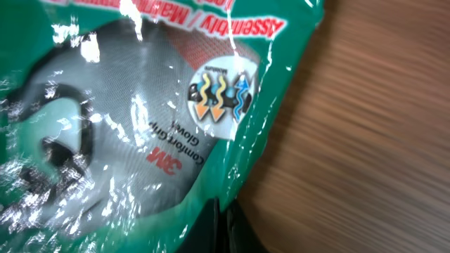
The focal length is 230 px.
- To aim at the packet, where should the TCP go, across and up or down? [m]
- 0.034m to the left and 0.048m up should do it.
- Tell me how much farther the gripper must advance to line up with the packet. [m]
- Roughly 0.026m.
